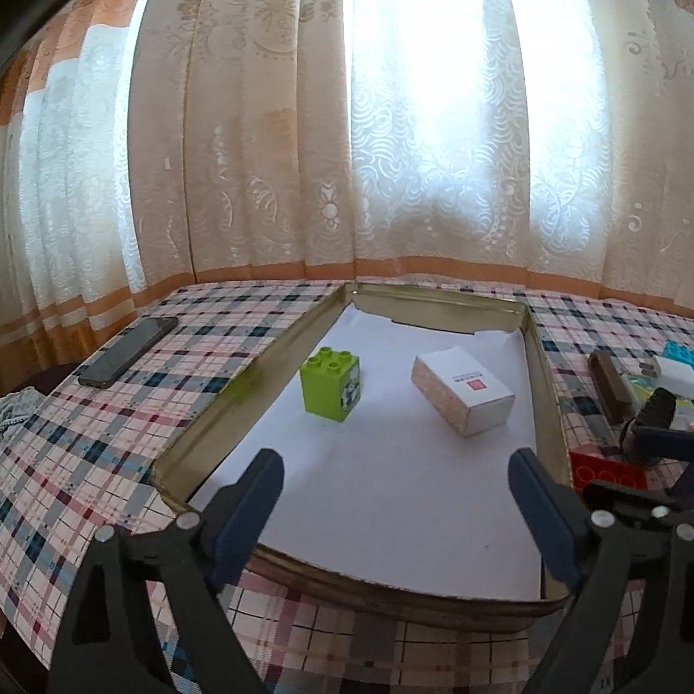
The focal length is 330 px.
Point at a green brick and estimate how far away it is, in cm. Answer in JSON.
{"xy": [329, 384], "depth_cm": 21.2}
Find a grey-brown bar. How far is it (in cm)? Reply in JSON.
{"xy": [608, 386], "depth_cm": 24.1}
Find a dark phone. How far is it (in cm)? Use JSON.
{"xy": [128, 350], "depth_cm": 30.4}
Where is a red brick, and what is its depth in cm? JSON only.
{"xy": [607, 472], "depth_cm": 16.3}
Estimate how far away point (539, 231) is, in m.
0.450
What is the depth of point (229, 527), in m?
0.067
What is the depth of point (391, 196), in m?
0.440
